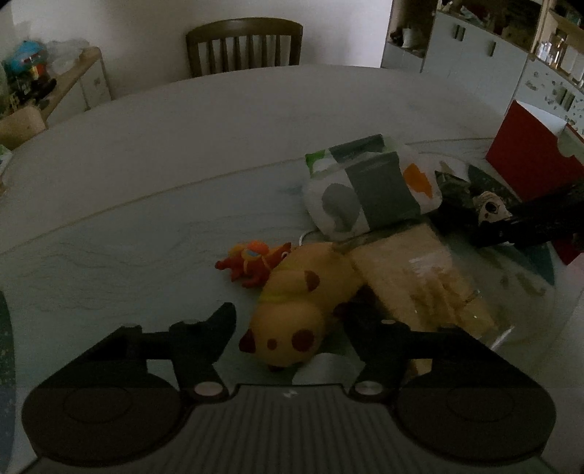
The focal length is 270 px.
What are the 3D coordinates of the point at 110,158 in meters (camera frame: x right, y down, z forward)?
(-0.223, -0.106, 0.272)

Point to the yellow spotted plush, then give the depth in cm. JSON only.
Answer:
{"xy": [292, 313], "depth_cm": 13.0}

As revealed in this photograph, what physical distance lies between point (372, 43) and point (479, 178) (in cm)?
118.1

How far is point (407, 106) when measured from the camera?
0.385m

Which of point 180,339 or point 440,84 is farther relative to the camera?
point 440,84

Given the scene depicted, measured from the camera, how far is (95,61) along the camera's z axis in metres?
0.597

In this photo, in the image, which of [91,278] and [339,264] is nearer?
[339,264]

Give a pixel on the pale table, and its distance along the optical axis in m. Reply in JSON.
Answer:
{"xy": [183, 154], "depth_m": 0.274}

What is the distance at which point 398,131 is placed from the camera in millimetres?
328

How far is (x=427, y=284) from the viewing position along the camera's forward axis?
6.27 inches

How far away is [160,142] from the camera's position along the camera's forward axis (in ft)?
0.948

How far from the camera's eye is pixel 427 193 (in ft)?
0.638

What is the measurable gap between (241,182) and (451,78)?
2.558m

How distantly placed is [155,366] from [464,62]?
2.650 m

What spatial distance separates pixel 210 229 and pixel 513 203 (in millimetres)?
362

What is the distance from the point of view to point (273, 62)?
3.119 ft

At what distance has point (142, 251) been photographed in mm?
199

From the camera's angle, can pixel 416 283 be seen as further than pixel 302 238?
No

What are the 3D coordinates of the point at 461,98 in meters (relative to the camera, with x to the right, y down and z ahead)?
(0.389, -0.329, 0.467)
